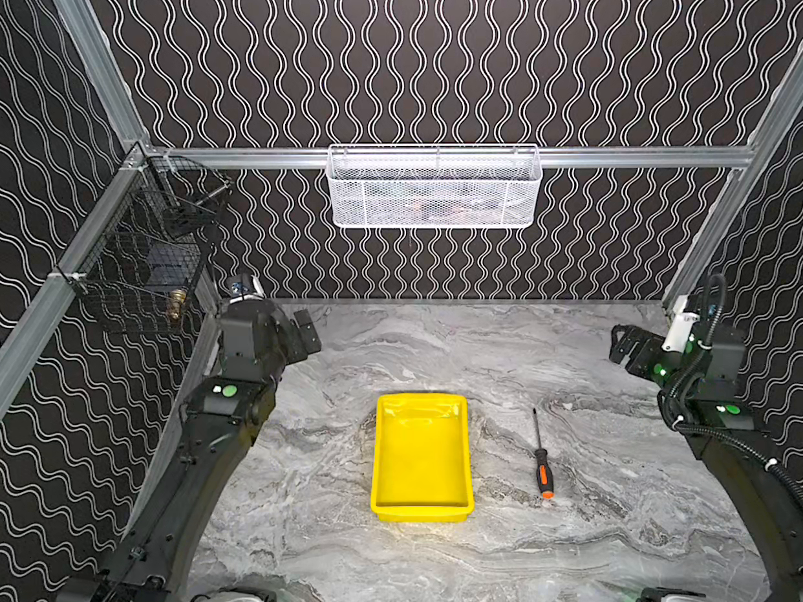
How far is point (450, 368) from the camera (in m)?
1.103
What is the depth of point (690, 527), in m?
0.875
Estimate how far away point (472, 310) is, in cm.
121.9
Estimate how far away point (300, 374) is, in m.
1.092
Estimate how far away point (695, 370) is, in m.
0.624
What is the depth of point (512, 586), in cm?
81.4
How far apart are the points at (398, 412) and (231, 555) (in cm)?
40.2
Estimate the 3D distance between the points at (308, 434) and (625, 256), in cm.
84.8
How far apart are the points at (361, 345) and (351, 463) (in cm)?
30.4
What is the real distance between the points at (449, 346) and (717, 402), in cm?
62.5
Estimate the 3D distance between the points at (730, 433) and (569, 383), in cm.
52.3
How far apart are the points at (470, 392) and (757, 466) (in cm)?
60.2
